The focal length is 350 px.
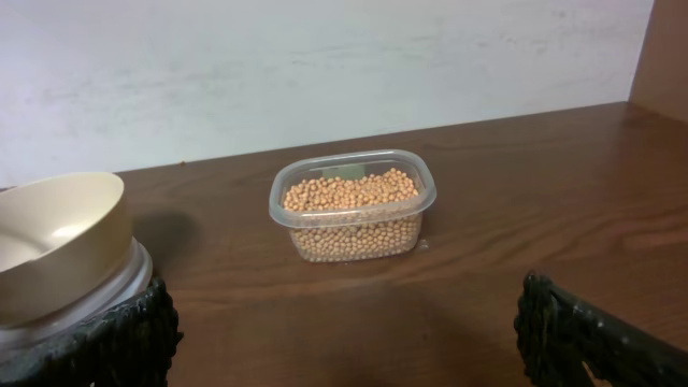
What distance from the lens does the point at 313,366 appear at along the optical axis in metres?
0.262

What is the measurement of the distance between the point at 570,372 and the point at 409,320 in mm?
216

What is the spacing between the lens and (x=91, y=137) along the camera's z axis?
0.568m

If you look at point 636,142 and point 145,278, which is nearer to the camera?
point 145,278

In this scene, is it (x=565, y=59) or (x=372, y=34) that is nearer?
(x=372, y=34)

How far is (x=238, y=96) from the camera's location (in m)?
0.560

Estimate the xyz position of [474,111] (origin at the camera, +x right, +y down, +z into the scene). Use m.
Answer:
(0.237, -0.143, 0.617)

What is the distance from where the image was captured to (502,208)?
1.325ft

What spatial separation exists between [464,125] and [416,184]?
1.089ft

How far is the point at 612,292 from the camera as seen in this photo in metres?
0.287

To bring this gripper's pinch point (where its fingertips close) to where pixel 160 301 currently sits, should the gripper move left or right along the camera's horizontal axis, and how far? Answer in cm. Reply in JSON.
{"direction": "left", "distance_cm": 4.5}

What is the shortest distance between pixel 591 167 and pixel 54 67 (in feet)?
2.536

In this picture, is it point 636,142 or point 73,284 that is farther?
point 636,142

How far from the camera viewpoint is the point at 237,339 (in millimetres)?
291

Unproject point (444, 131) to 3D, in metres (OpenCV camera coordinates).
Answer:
(0.183, -0.106, 0.614)

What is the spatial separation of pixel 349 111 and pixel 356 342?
40.7cm

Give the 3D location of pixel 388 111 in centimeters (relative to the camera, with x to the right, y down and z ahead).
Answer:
(8.2, -13.8, 60.0)

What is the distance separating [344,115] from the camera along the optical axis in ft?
1.951

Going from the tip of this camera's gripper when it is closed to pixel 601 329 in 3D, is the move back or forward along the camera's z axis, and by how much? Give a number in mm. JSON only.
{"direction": "back", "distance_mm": 27}

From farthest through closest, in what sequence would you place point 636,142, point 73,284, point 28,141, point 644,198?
1. point 28,141
2. point 636,142
3. point 644,198
4. point 73,284

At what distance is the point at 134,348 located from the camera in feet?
0.251

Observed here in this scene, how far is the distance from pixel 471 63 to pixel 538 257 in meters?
0.366

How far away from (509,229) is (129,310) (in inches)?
14.56

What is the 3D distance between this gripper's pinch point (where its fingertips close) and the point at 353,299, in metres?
0.227

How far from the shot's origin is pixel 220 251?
396 mm

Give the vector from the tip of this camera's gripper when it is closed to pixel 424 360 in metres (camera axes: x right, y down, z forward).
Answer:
(0.061, 0.089, 0.160)

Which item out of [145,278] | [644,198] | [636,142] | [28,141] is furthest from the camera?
[28,141]
